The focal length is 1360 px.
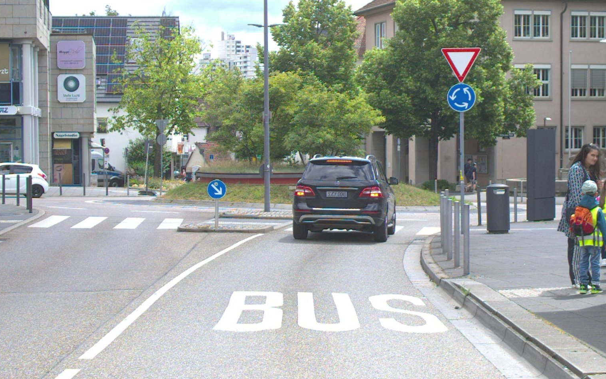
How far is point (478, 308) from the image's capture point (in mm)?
14875

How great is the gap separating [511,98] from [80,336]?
200 feet

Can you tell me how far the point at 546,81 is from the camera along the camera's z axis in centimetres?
7572

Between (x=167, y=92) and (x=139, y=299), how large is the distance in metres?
61.6

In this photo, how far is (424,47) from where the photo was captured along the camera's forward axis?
7247 cm

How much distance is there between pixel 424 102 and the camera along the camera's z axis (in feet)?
237

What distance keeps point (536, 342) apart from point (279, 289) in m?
6.45

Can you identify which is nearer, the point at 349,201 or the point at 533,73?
the point at 349,201

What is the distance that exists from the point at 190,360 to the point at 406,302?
560 centimetres

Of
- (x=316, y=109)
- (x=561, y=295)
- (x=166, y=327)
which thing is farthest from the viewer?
(x=316, y=109)

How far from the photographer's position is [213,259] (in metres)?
22.5

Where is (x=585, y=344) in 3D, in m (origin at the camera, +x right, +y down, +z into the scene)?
(2.26, 1.23, 10.92)

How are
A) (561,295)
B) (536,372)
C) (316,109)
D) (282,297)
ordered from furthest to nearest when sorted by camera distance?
(316,109) → (282,297) → (561,295) → (536,372)

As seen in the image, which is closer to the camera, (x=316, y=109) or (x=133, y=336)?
(x=133, y=336)

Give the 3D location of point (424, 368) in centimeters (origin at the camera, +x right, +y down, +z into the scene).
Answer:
(96, 140, 1073)

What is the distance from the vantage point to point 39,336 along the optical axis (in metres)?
12.5

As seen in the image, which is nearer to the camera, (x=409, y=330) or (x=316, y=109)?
(x=409, y=330)

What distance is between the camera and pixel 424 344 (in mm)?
12074

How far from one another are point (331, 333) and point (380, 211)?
1390 centimetres

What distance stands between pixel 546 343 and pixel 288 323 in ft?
10.7

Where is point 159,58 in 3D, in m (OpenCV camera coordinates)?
(-8.23, -7.46, 78.01)

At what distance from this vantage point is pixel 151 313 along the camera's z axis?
14278 millimetres

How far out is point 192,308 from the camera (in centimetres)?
1482
